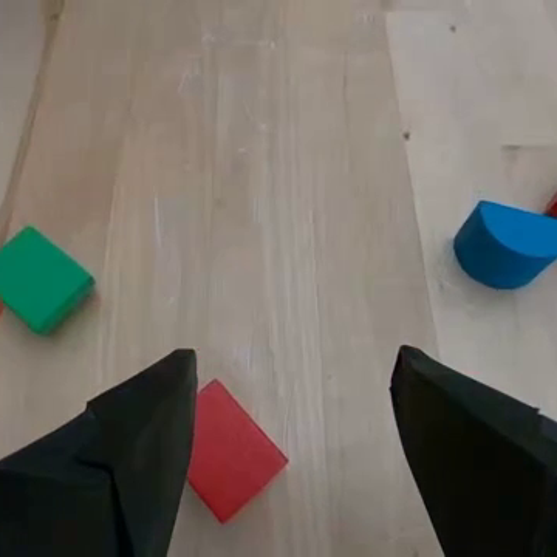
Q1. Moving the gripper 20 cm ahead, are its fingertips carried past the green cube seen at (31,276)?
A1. Yes.

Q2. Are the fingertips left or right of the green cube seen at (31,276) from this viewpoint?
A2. Right.

